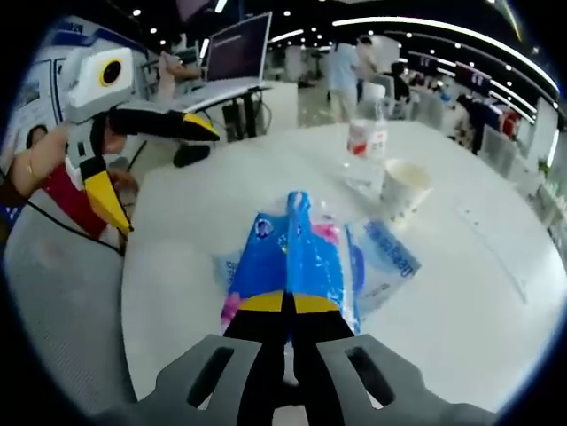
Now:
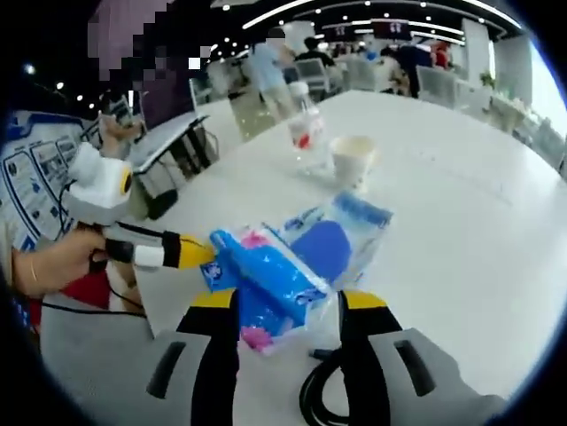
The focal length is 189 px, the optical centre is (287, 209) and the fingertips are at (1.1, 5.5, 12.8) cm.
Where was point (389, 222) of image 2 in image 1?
[414, 273]
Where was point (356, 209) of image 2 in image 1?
[386, 244]
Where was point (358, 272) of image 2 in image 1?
[360, 316]
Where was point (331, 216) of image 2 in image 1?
[358, 241]
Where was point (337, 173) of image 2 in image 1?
[381, 197]
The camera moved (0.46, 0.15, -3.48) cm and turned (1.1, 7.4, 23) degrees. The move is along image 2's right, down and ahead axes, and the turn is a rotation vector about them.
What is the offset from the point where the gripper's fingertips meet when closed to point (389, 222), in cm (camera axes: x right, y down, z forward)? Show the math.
Match in image 1: (414, 273)
Lens distortion: too large to triangulate
Depth by eye ≈ 21.8 cm
Right of the camera ≈ 13.2 cm
Down from the camera ≈ 1.6 cm
Offset = (right, down, depth) − fingertips = (13.2, 1.6, 21.8) − (1.1, 5.5, 12.8) = (12.1, -3.9, 9.0) cm
Between the fingers? no
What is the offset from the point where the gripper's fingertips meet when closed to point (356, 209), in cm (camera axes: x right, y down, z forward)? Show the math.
Match in image 1: (386, 244)
Lens distortion: too large to triangulate
Depth by eye ≈ 25.1 cm
Right of the camera ≈ 9.7 cm
Down from the camera ≈ -0.1 cm
Offset = (right, down, depth) − fingertips = (9.7, -0.1, 25.1) − (1.1, 5.5, 12.8) = (8.6, -5.6, 12.3) cm
Between the fingers? no
